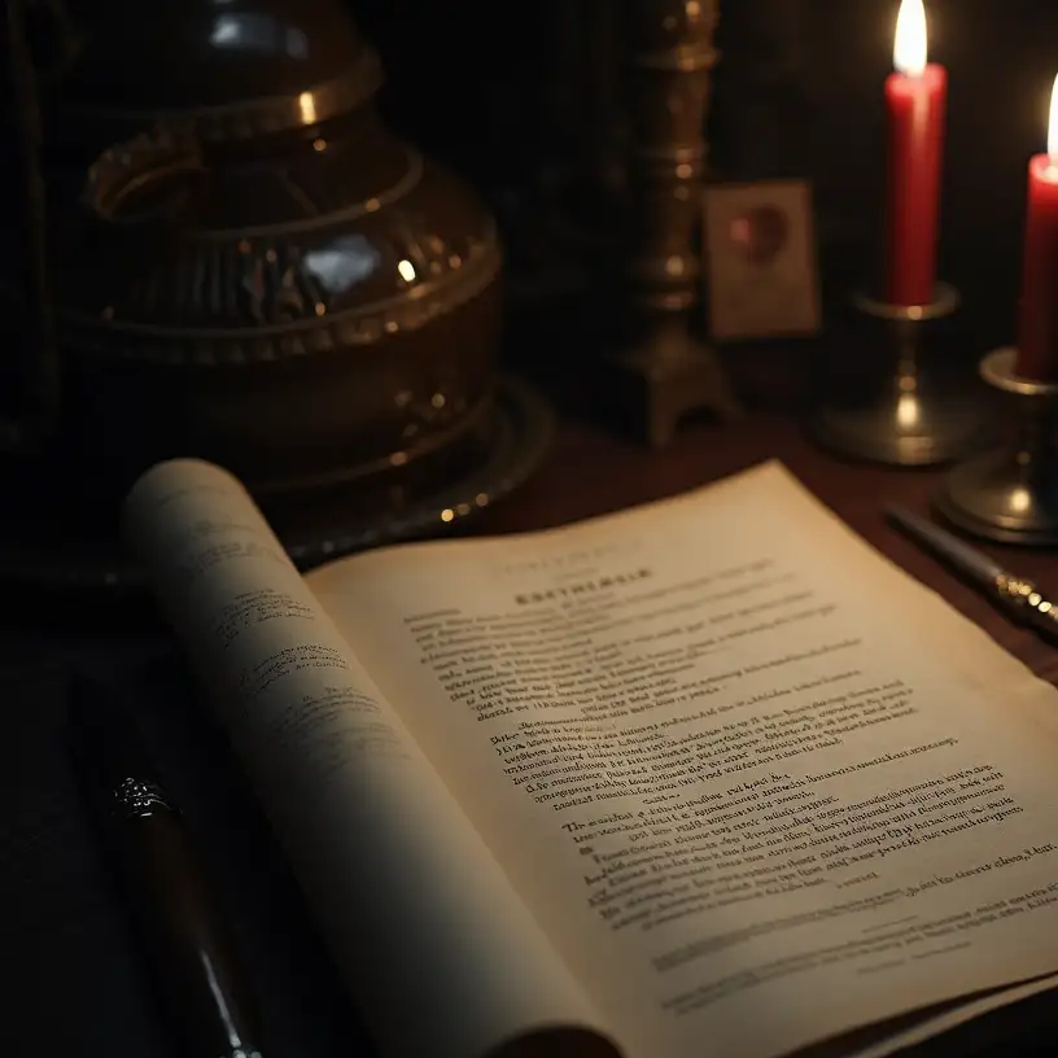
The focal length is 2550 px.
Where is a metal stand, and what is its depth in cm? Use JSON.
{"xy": [1031, 472], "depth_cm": 86.3}
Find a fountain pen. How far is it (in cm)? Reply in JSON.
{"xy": [196, 975], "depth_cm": 64.3}
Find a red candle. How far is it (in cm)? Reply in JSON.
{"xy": [1052, 241], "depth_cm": 83.0}
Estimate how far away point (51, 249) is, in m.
0.788
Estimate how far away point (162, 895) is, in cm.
66.6
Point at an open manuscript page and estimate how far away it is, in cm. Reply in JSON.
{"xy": [768, 777], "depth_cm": 71.3}
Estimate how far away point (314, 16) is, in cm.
81.0
